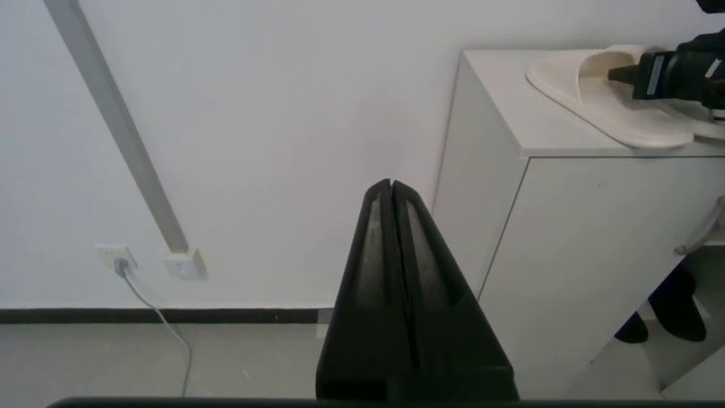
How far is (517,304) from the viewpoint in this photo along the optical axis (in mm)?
564

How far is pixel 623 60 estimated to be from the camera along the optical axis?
44.2 cm

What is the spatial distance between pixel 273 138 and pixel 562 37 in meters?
0.537

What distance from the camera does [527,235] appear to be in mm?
461

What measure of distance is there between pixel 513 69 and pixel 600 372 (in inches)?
30.70

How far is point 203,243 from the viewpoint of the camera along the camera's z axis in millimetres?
880

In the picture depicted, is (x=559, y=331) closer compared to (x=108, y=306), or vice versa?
(x=559, y=331)

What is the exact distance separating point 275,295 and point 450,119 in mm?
662

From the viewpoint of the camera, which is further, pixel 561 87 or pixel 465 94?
pixel 465 94

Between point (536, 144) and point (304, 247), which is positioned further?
point (304, 247)

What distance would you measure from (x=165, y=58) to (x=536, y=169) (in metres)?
0.589

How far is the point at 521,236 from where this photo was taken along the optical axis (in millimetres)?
462

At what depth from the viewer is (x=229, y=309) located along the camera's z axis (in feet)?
3.427

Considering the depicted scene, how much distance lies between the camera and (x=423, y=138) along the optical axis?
71.2cm

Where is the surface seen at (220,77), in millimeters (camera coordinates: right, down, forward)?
(-237, -228, 629)

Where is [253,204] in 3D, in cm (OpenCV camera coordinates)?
(-23.2, -1.4, 80.9)

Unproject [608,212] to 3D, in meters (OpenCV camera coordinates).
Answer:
(0.301, 0.002, 0.442)

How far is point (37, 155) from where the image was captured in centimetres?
71.4

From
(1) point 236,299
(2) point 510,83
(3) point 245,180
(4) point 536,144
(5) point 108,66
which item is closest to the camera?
(4) point 536,144

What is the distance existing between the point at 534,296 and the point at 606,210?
0.573 ft

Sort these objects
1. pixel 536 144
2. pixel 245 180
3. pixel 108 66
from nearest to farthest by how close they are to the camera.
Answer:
pixel 536 144 < pixel 108 66 < pixel 245 180

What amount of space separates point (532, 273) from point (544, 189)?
15.6 cm

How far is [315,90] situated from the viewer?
64.8 cm
